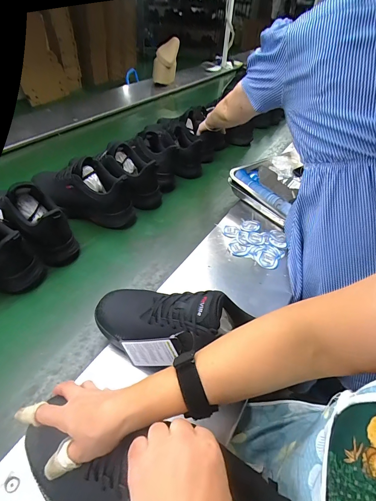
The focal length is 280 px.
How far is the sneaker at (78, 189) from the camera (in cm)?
73.3
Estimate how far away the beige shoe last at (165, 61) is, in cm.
163.3
